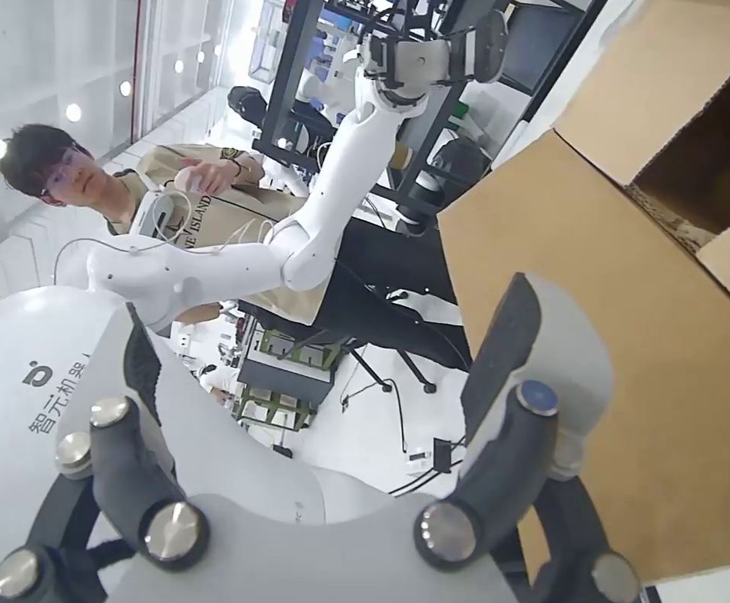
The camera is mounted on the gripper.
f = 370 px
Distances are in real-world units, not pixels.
How much is the distance from the spot at pixel column 87, row 498 to the spot at pixel column 576, row 204? Round it. Answer: 28 cm
Distance between the spot at pixel column 207, row 449 and the spot at pixel column 4, row 36 please
Round it. Answer: 446 cm
hey which is further back, the spot at pixel column 381, row 249 or the spot at pixel column 207, row 449 Answer: the spot at pixel column 381, row 249
I want to know how far the spot at pixel column 381, row 249 is from the spot at pixel column 554, row 179. Round it. Answer: 71 cm
Tell me the distance from the camera to the spot at pixel column 675, row 38. Round it. Answer: 20 cm
